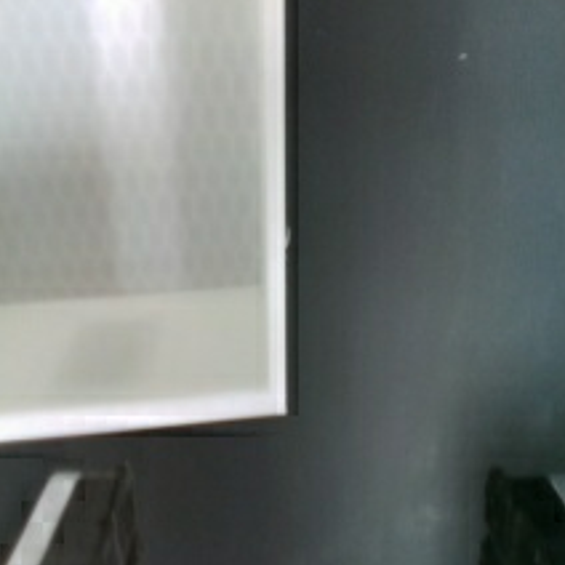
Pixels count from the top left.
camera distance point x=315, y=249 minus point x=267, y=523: -3 cm.
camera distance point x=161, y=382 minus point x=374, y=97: -2 cm.
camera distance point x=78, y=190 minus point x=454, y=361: -3 cm.
